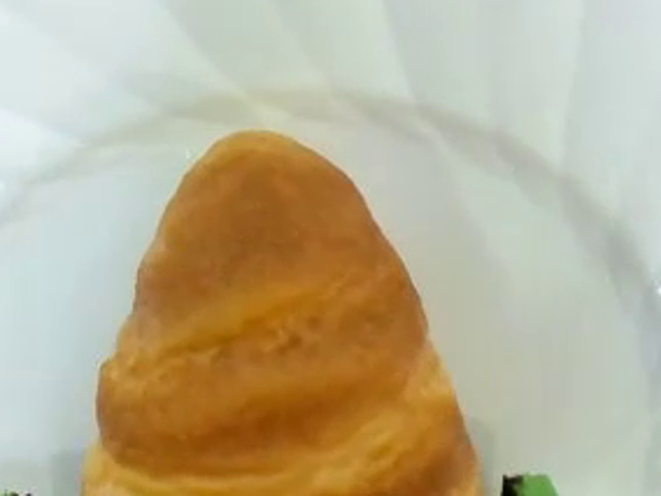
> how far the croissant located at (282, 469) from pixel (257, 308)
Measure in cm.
Close to 2.1 cm.
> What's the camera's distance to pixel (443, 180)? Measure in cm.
12.6 cm from the camera.
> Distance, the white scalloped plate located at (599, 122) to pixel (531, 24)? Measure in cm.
They're about 1.8 cm apart.
